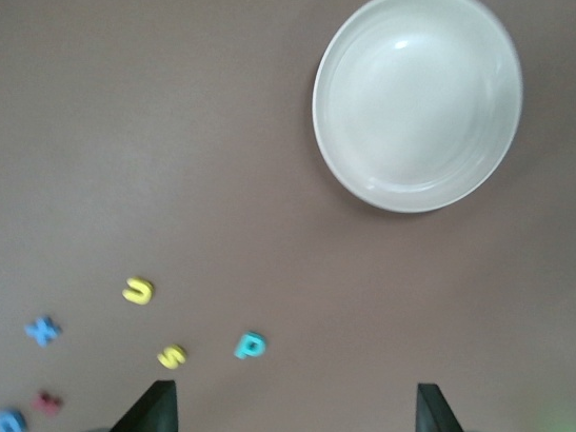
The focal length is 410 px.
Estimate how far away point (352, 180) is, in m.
0.40
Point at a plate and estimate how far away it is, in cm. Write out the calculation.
Pixel: (419, 90)
Edges: (313, 101), (521, 101)
Apparent span = 521 − 313 = 208 px
Physical span ≈ 20.0 cm
Distance = focal length × physical span ÷ apparent span = 410 × 20.0 ÷ 208 = 39.4 cm
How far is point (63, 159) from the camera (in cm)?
38.8
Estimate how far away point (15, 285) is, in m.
0.42
